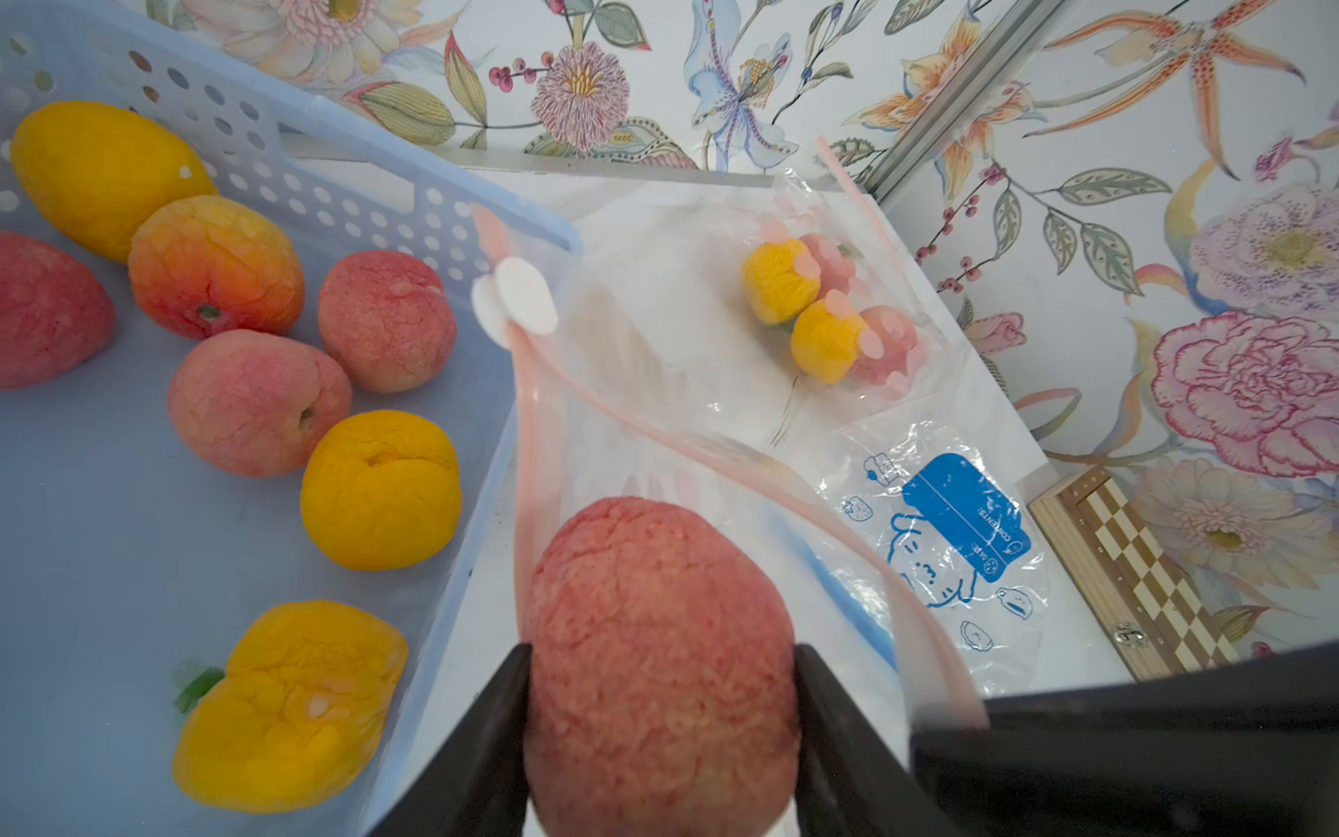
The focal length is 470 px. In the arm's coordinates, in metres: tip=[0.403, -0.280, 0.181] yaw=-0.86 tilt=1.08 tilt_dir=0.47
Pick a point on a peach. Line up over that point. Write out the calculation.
Peach: pixel (653, 566)
Spot straight below the gripper: (663, 673)
Gap right in the picture ≈ -0.012 m
Gap up in the picture ≈ 0.014 m
Picture right, in the arm's axes = (cos(yaw), sin(yaw)) = (cos(-0.86), sin(-0.86)) = (0.652, -0.758)
Picture up, in the arm's axes = (-sin(yaw), cos(yaw)) = (0.758, 0.652)
Move = gap right × picture right + gap up × picture up = -0.012 × (0.652, -0.758) + 0.014 × (0.758, 0.652) = (0.003, 0.018) m
New position = tip + move = (0.403, -0.280) + (0.003, 0.018) = (0.406, -0.262) m
Length of the move = √(0.003² + 0.018²) = 0.018 m
Lined up before the move (within 0.02 m)? 0.018 < 0.02, so yes
